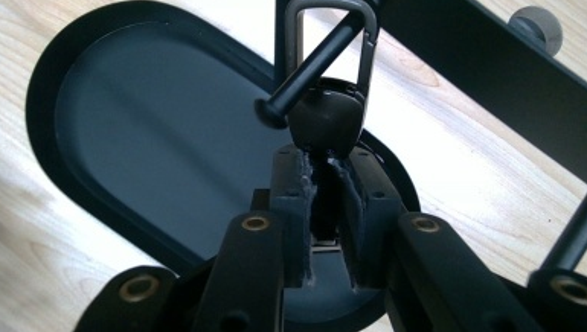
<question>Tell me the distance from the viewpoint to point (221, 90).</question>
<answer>~25.5 cm.</answer>
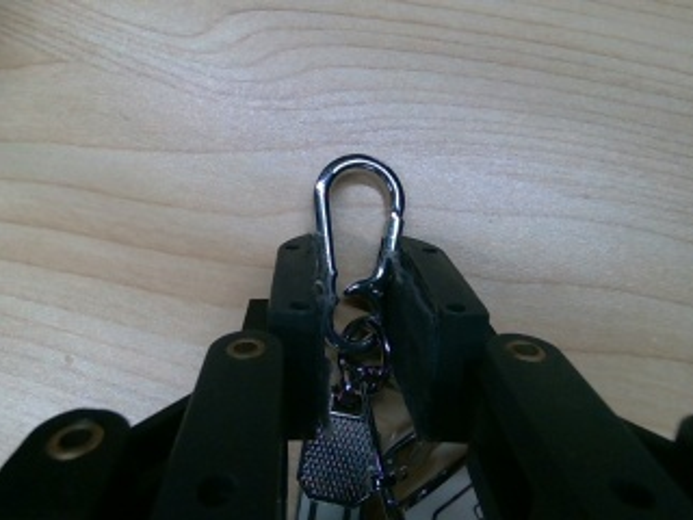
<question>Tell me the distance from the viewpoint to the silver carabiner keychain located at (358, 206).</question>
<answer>~11.5 cm.</answer>
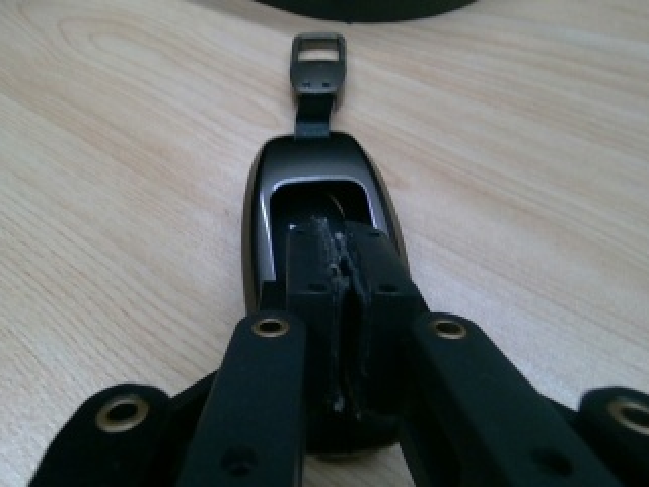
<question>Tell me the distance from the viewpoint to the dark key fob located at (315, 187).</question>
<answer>~10.1 cm.</answer>
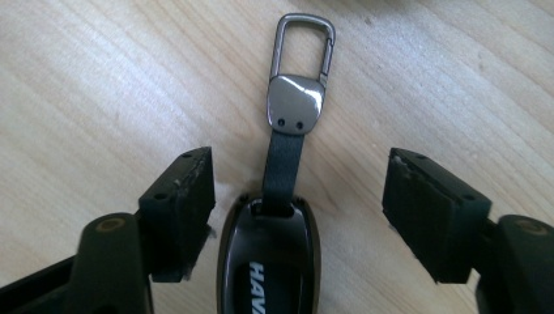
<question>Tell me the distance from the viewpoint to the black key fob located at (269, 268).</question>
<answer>~10.7 cm.</answer>
